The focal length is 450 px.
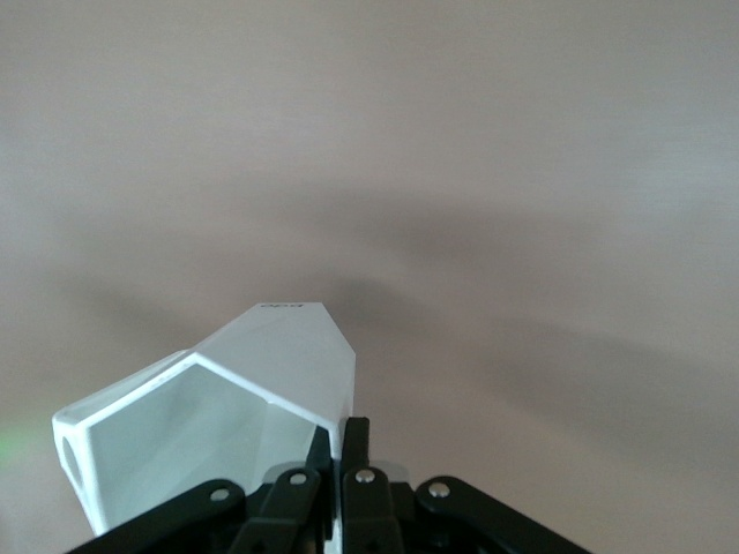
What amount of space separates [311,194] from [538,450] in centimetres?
26.4

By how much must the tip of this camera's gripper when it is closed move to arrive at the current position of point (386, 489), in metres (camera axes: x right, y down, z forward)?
(0.014, -0.007, -0.053)

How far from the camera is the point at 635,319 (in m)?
0.286

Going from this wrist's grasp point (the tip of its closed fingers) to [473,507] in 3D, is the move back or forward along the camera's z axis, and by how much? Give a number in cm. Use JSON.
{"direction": "back", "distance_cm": 6.2}

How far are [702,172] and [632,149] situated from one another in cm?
4.0

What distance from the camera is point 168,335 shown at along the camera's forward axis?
46.6 centimetres

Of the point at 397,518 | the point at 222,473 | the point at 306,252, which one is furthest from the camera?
the point at 306,252

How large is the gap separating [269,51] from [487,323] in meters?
0.275

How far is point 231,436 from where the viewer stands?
201 millimetres

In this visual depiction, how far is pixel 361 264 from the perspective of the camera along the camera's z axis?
0.358 m

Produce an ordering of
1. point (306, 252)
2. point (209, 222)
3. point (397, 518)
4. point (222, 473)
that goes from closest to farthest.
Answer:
point (397, 518) < point (222, 473) < point (306, 252) < point (209, 222)

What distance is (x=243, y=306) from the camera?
41.6cm

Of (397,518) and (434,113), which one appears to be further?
(434,113)

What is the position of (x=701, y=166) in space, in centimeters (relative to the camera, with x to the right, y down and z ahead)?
(19.1, -6.5, 25.7)

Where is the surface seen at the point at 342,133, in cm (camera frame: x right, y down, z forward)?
(-2.3, -11.2, 34.4)

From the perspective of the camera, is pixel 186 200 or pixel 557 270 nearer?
pixel 557 270

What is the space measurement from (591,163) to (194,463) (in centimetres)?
27.6

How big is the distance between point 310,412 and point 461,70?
25.7 centimetres

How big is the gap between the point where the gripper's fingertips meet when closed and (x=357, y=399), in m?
0.224

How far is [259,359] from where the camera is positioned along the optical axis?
152 mm

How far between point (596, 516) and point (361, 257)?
25.6 centimetres

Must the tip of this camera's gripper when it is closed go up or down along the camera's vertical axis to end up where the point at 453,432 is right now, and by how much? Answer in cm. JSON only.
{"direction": "down", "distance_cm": 6.2}

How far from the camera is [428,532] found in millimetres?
106

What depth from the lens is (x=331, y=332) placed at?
20.5 cm

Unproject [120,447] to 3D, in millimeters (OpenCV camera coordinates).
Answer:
(-88, 59, 155)

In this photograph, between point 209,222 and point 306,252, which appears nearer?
point 306,252

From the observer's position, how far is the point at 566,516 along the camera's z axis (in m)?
0.328
